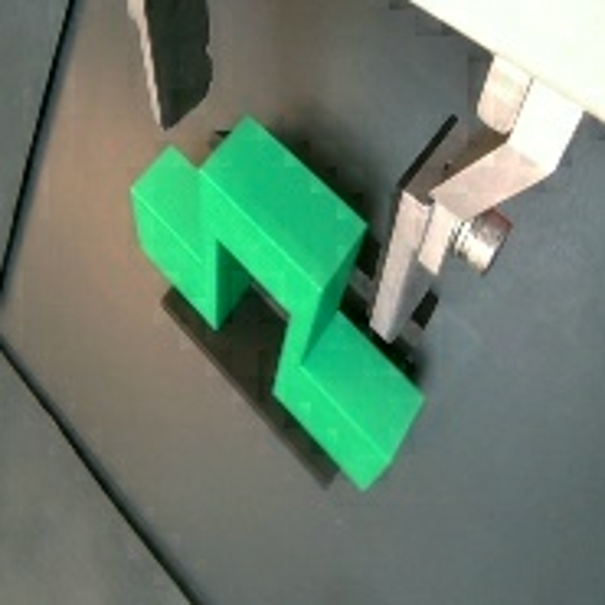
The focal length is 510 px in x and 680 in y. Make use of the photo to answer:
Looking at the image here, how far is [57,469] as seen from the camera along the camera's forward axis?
37.3cm

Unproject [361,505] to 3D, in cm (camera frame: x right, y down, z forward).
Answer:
(3.4, 8.9, 30.3)

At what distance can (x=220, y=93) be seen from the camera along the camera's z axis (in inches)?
11.51

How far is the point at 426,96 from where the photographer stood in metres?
0.254

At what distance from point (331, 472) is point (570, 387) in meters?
0.117

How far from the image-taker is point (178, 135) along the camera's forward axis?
30.8 centimetres

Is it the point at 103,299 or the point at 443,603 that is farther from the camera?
the point at 103,299

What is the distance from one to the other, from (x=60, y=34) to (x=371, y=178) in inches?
8.87

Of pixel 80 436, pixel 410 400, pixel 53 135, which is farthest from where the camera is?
pixel 80 436

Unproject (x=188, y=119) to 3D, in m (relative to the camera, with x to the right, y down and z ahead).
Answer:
(-0.069, -0.083, 0.303)

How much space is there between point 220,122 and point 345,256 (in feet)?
0.448

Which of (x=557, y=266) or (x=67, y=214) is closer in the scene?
(x=557, y=266)

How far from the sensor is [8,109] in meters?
0.328

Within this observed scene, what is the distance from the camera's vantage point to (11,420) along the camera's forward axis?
1.245 ft

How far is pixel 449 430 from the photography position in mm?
277

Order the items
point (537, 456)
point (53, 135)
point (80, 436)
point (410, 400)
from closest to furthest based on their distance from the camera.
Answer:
point (410, 400), point (537, 456), point (53, 135), point (80, 436)

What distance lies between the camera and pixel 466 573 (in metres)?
0.286

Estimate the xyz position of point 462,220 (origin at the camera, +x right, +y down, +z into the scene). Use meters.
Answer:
(0.031, -0.012, 0.104)

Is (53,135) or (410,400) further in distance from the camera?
(53,135)

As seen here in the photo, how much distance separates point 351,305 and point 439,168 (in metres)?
0.172

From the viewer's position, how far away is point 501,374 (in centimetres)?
26.2

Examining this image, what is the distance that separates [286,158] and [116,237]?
17.9 cm

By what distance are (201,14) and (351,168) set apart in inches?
5.36
